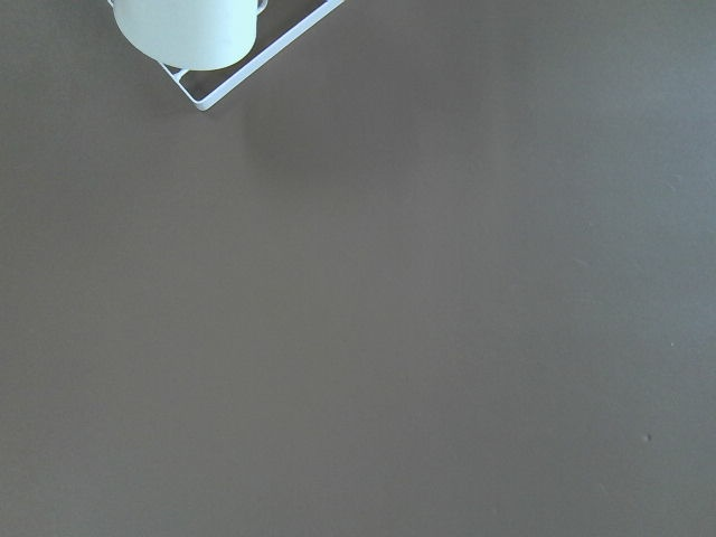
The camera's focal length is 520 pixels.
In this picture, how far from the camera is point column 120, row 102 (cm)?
Point column 120, row 102 sits about 32.9 centimeters away.
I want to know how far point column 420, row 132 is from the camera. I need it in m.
0.356 meters, roughly.
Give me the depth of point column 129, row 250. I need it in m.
0.327 meters or so.
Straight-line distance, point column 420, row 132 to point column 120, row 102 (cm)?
About 19.5 centimeters apart.
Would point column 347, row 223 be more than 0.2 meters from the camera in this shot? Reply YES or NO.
YES.
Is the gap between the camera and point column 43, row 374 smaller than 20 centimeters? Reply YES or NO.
NO.
